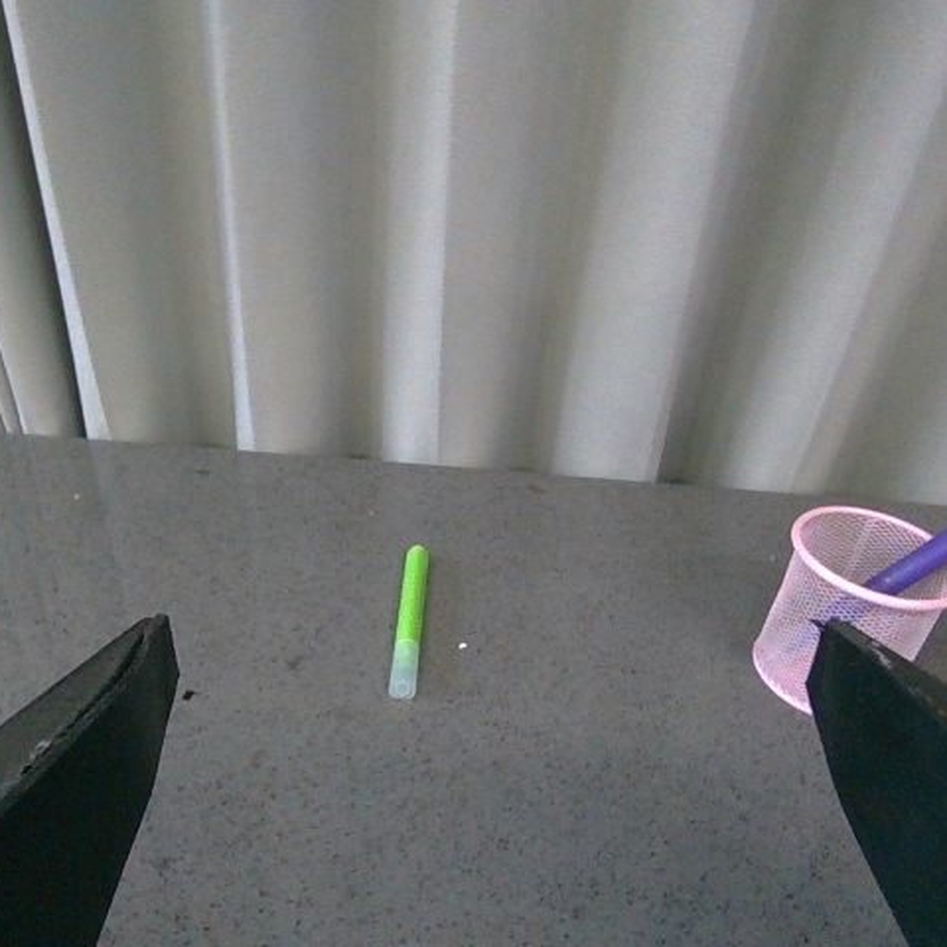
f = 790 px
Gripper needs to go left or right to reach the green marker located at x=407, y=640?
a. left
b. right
a.

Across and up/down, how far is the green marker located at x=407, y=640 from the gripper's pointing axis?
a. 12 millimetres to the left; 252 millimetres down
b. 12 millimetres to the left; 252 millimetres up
a.

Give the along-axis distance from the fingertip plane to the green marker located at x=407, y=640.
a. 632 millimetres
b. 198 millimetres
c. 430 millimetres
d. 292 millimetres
d.

